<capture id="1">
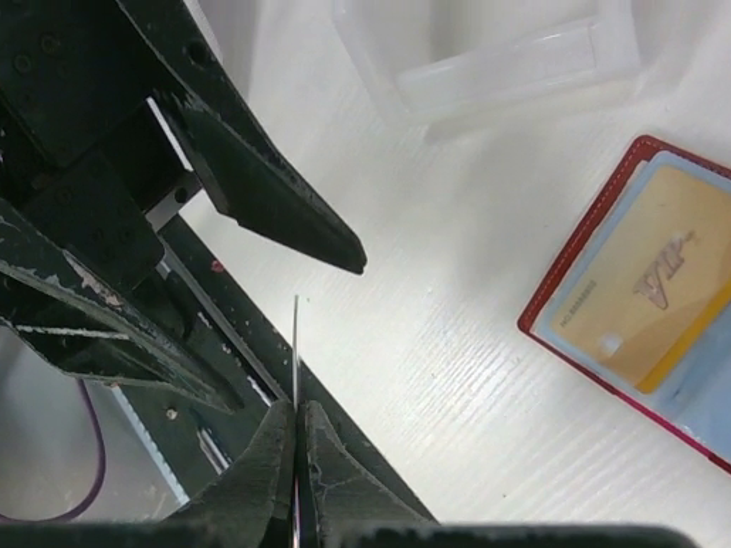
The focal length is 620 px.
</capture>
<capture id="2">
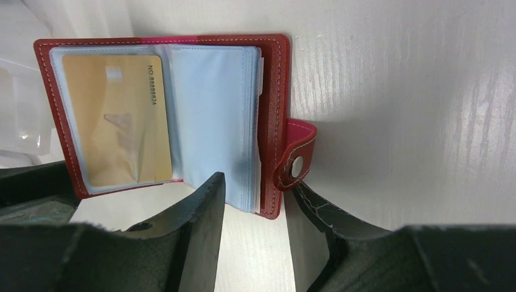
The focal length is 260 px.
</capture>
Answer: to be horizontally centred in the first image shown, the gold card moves left.
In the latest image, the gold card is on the left.
